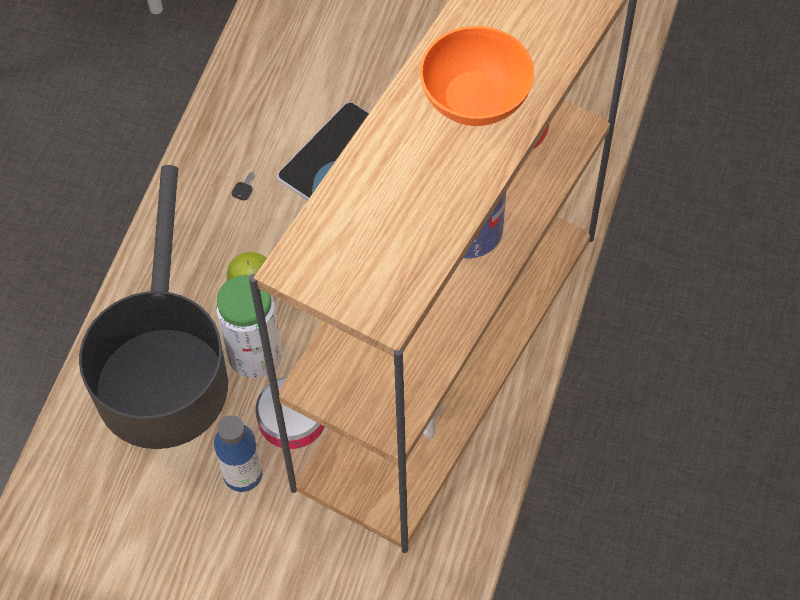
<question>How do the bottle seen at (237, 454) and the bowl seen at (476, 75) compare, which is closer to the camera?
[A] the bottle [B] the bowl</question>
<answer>[B] the bowl</answer>
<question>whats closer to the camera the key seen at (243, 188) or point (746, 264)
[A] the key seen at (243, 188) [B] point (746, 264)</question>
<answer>[A] the key seen at (243, 188)</answer>
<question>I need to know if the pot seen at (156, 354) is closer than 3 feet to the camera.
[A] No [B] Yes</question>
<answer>[A] No</answer>
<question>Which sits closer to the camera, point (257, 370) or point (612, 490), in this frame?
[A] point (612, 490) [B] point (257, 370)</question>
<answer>[B] point (257, 370)</answer>
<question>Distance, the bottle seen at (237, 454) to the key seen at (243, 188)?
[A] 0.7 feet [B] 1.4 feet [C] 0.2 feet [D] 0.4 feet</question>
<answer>[B] 1.4 feet</answer>
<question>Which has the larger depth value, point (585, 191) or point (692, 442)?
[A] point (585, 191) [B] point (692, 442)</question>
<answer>[B] point (692, 442)</answer>
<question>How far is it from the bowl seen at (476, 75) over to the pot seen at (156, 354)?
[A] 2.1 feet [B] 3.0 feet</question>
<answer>[A] 2.1 feet</answer>
